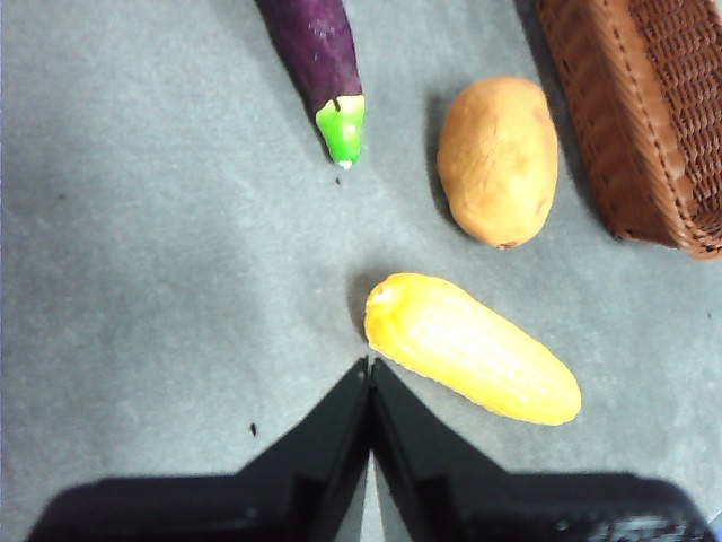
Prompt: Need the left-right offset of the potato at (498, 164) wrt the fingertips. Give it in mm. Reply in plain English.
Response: The TCP must translate sideways to align with the potato at (498, 164), by 64 mm to the right.

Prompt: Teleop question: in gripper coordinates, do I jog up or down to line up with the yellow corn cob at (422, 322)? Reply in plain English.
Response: To aim directly at the yellow corn cob at (422, 322), the end effector must shift, in its own frame, down.

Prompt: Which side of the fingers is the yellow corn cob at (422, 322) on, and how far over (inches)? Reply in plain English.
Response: To be in line with the yellow corn cob at (422, 322), the fingertips should slide 0.9 in to the right.

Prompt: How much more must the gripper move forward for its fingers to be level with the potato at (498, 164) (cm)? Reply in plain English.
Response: The forward offset of the potato at (498, 164) from the gripper's fingertips along the approach axis is 14.1 cm.

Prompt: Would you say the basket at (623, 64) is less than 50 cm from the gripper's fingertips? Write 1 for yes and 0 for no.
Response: 1

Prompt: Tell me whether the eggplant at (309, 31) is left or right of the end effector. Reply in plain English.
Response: In this image, the eggplant at (309, 31) sits on the gripper's left.

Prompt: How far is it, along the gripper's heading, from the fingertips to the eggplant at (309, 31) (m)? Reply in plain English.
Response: For the fingertips to be even with the eggplant at (309, 31), the arm must advance 0.145 m.

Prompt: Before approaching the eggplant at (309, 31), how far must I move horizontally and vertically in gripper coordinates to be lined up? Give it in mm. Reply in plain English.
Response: To center the eggplant at (309, 31) on the tool axis, the gripper moves 27 mm to the left and 92 mm up.

